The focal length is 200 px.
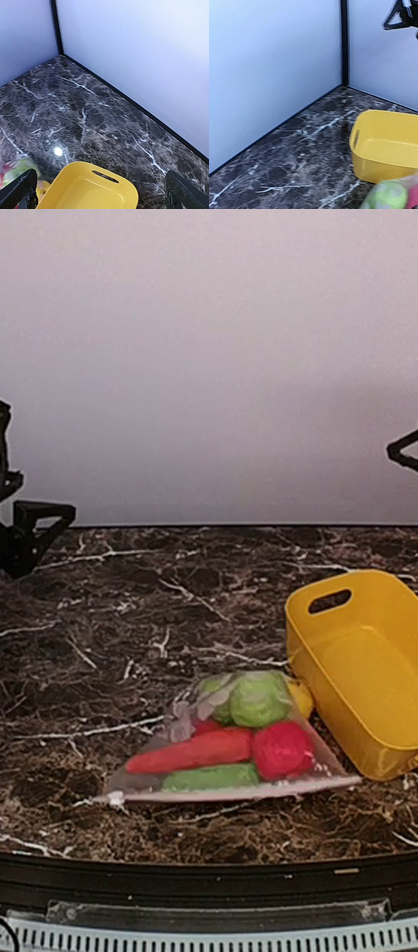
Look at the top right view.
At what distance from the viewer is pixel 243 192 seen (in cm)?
50.8

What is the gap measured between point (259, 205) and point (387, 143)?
44.3cm

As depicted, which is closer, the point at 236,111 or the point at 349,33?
the point at 236,111

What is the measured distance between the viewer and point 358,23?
0.84m

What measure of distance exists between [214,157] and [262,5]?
526 mm

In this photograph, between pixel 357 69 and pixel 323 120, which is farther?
pixel 357 69

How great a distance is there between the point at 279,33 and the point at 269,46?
2.30 inches

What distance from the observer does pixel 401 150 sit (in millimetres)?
578

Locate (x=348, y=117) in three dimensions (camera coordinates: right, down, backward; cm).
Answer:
(13.5, 5.0, -76.0)

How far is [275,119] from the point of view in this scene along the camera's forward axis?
0.76m

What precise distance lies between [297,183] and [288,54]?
0.45 meters

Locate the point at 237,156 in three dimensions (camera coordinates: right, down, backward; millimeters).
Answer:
(-265, 177, -631)

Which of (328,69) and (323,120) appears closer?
(323,120)

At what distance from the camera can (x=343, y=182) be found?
51.2cm

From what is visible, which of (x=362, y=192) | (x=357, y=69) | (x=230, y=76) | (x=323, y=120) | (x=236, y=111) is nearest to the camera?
(x=362, y=192)

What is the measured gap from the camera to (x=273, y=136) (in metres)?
0.71

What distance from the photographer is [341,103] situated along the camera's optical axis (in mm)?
843

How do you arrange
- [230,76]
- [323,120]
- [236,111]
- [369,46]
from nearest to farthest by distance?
[230,76] → [236,111] → [323,120] → [369,46]

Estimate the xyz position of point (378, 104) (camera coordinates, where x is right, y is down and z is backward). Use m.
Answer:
(0.280, -0.003, -0.816)

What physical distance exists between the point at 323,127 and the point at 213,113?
394 millimetres

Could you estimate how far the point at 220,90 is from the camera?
555 millimetres

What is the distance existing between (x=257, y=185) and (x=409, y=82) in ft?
2.40

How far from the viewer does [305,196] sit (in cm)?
48.7
